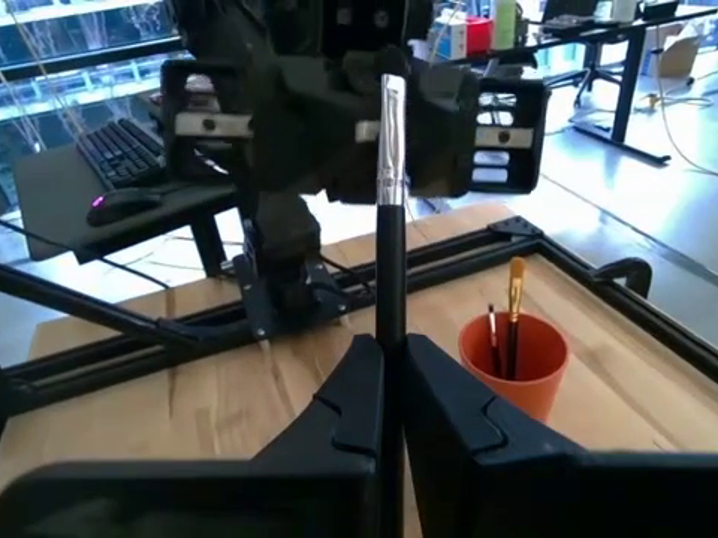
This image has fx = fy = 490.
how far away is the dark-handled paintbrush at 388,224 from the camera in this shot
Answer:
4.1 in
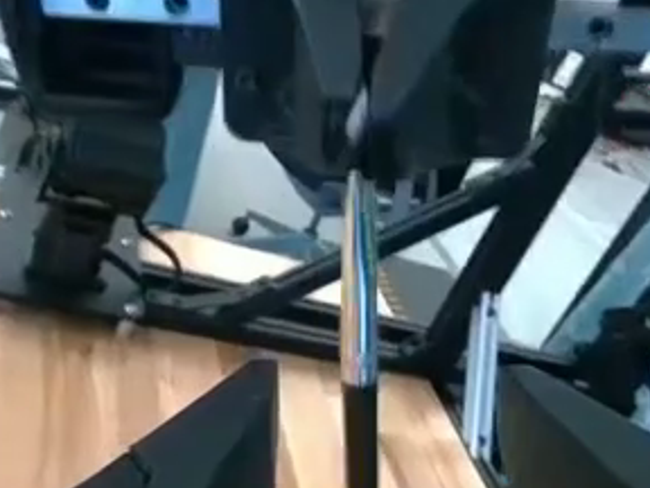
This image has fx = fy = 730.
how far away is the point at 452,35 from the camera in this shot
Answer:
5.9 in
